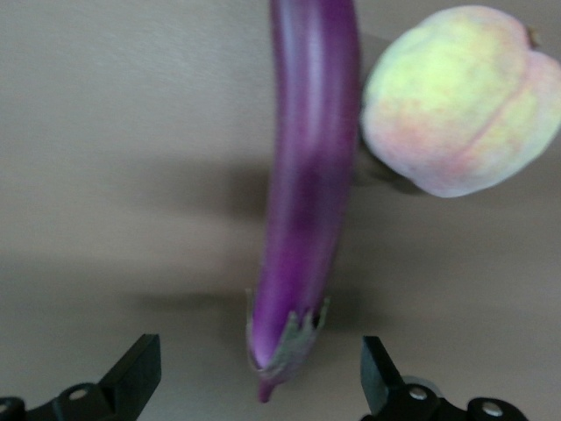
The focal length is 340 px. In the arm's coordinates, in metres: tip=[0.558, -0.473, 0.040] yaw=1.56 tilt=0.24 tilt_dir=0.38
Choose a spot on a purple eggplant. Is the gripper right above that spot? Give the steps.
Purple eggplant: at (314, 31)
Where the gripper would land: (260, 316)
Error right in the image ≈ 0.027 m
Error up in the image ≈ 0.139 m
Image right, in the arm's axes = (cos(yaw), sin(yaw)) = (cos(1.56), sin(1.56)) = (0.011, 1.000)
Image up, in the arm's axes = (-sin(yaw), cos(yaw)) = (-1.000, 0.011)
Move = error right · image right + error up · image up = 0.027 · (0.011, 1.000) + 0.139 · (-1.000, 0.011) = (-0.139, 0.029) m
New position = tip + move = (0.558, -0.473) + (-0.139, 0.029) = (0.419, -0.444) m
Distance to move = √((-0.139)² + 0.029²) = 0.142 m
Lined up (within 0.02 m)? 0.142 ≥ 0.02, so no
